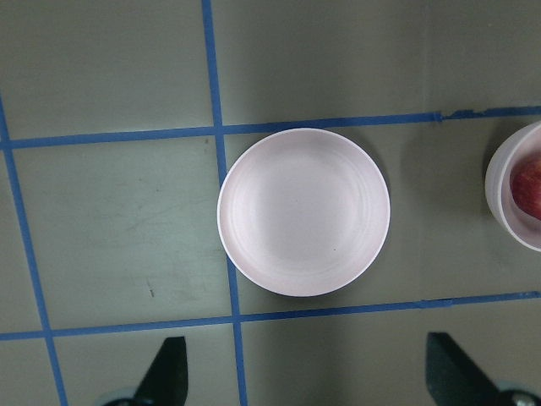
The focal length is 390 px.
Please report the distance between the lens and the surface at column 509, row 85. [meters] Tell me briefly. That's 0.451 m.
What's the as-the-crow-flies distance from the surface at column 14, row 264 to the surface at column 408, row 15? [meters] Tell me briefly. About 0.544 m, straight-line.
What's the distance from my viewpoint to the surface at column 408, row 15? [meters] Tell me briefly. 0.428 m or so.
